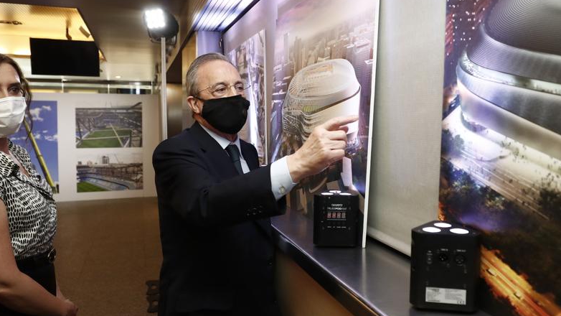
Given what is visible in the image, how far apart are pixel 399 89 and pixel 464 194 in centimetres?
46

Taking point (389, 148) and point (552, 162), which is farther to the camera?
point (389, 148)

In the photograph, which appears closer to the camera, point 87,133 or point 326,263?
point 326,263

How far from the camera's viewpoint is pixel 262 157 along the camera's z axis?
9.52 feet

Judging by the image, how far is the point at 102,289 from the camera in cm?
433

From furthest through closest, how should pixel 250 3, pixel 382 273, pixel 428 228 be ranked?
pixel 250 3 → pixel 382 273 → pixel 428 228

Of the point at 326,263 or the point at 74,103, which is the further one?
the point at 74,103

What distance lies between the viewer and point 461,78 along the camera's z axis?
113 centimetres

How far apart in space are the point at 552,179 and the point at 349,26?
102 cm

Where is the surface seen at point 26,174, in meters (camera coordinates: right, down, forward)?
(-1.01, 0.06, 1.63)

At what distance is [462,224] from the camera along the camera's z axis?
112cm

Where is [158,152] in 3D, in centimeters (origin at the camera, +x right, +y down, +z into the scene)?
(-41, -2, 141)

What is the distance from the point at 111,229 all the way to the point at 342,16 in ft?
20.6

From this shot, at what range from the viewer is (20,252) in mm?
1411

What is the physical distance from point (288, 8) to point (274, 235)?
1284 millimetres

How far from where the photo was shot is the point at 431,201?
1300 mm

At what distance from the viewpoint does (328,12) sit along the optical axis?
186 cm

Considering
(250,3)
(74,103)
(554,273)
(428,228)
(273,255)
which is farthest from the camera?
(74,103)

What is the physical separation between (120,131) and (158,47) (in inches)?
90.4

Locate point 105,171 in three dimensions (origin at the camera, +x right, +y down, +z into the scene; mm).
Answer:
(-4162, 313, 9869)

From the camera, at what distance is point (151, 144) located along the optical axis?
10239 mm

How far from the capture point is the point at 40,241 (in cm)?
151

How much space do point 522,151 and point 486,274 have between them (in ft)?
1.01
